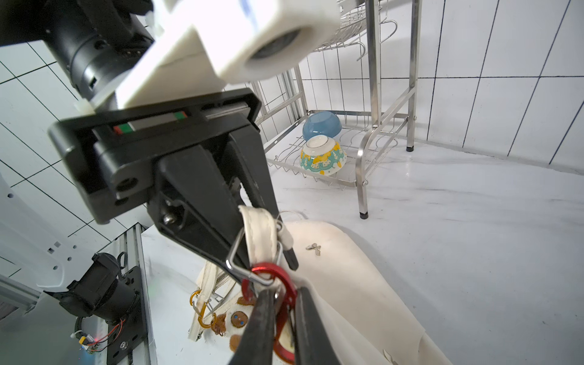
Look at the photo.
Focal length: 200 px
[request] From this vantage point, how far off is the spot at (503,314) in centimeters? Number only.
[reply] 25.4
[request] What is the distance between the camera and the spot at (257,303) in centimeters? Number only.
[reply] 8.2
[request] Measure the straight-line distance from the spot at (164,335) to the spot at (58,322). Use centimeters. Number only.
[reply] 32.7
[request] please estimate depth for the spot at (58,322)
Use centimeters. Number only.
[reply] 47.8
